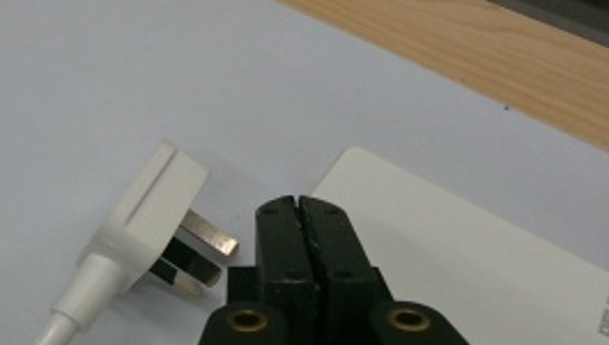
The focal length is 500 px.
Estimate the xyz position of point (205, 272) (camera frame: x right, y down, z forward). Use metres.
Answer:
(-0.027, 0.027, 0.132)

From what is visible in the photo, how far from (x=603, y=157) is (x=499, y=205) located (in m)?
0.049

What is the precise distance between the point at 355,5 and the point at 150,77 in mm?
127

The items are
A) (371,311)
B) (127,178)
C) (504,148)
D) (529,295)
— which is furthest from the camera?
(504,148)

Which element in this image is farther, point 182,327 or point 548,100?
point 548,100

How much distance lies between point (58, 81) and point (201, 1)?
77mm

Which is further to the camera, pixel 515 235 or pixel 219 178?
pixel 219 178

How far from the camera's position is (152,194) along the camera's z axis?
123mm

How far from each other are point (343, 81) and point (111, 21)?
105mm

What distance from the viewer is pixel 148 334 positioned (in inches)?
5.26

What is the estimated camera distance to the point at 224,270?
0.147 meters

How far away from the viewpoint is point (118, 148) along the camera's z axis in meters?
0.174

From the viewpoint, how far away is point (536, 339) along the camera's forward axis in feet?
0.393

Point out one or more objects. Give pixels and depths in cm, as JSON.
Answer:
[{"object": "power strip", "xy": [476, 265], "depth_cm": 13.1}, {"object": "plug", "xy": [150, 217], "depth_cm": 12.0}]

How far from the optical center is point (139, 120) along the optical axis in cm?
18.3

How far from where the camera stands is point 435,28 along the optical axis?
0.269 metres

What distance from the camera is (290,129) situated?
18.8 centimetres

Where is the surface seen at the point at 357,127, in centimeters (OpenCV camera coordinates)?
(1.9, -1.7, 19.2)
